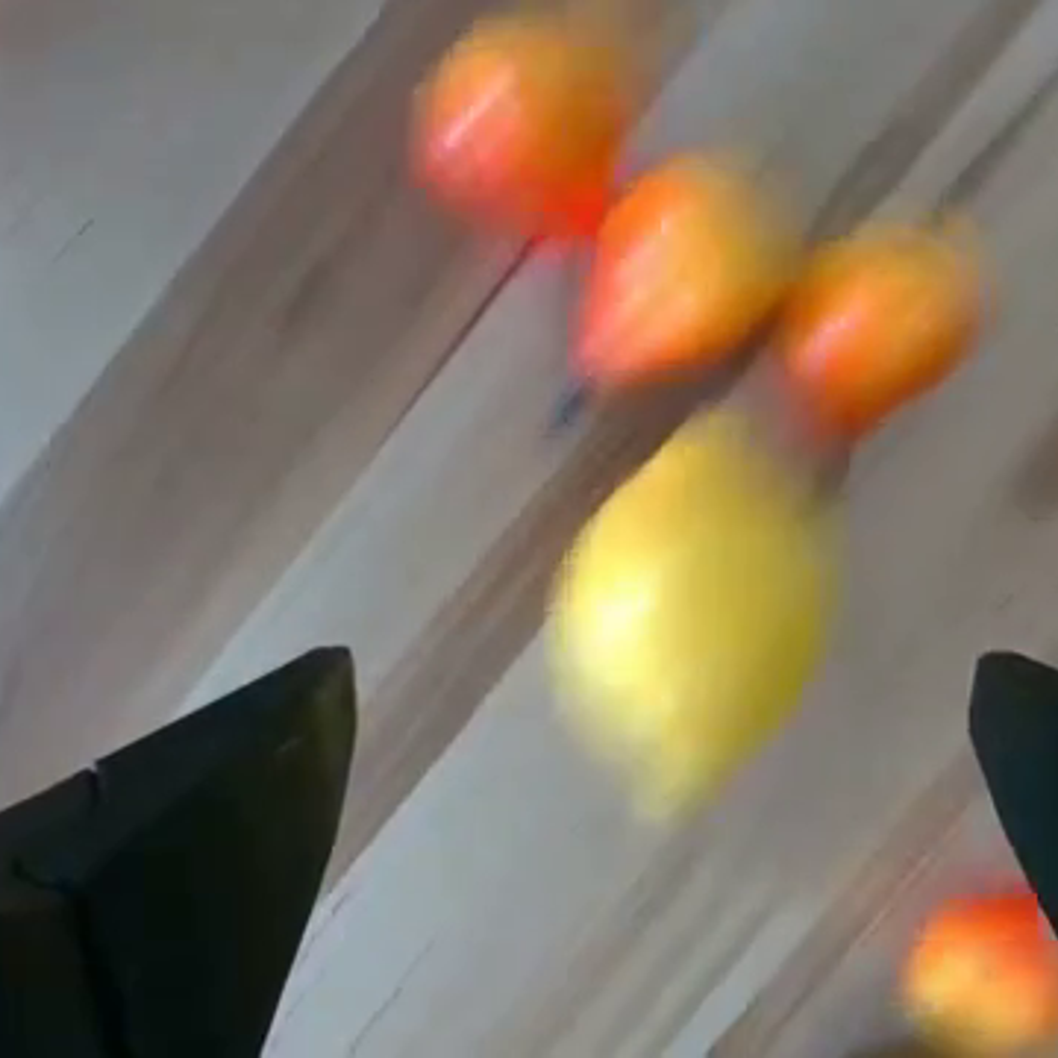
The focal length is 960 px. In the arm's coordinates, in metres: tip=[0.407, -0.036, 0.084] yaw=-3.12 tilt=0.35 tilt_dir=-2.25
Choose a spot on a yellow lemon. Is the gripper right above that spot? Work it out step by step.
Yellow lemon: pixel (692, 601)
Spot straight below the gripper: (575, 633)
Offset right in the picture ≈ 0.015 m
Offset up in the picture ≈ 0.007 m
Picture right, in the arm's axes = (cos(yaw), sin(yaw)) = (cos(-3.12), sin(-3.12)) = (-1.000, -0.022)
Picture up, in the arm's axes = (-sin(yaw), cos(yaw)) = (0.022, -1.000)
Move = offset right · picture right + offset up · picture up = 0.015 · (-1.000, -0.022) + 0.007 · (0.022, -1.000) = (-0.015, -0.007) m
New position = tip + move = (0.407, -0.036) + (-0.015, -0.007) = (0.392, -0.043) m
Length of the move = √((-0.015)² + (-0.007)²) = 0.017 m
Lined up (within 0.02 m)? 0.017 < 0.02, so yes
